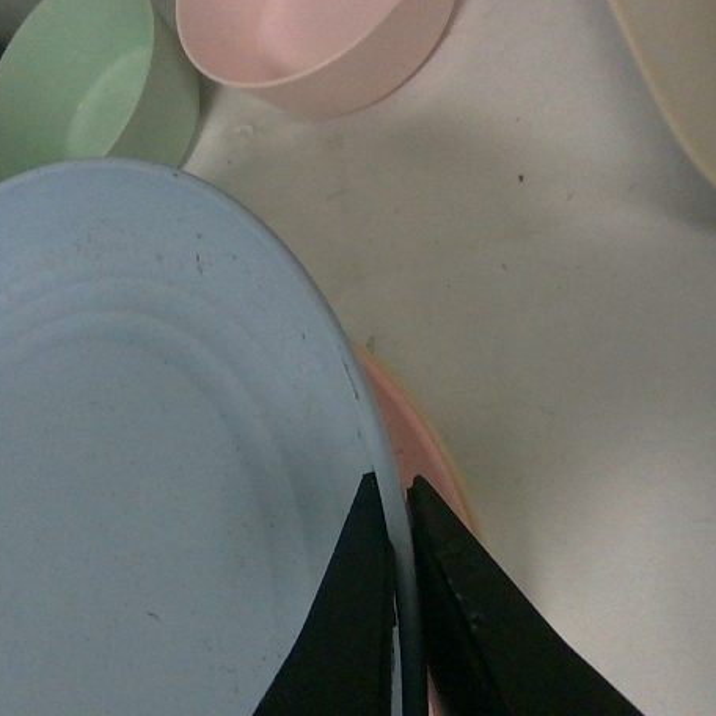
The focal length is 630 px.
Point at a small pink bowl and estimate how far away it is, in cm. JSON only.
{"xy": [308, 24], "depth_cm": 27.0}
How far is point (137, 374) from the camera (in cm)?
15.7
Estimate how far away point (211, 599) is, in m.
0.13
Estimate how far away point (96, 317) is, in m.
0.17
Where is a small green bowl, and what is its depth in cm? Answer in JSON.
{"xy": [87, 79], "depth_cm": 33.1}
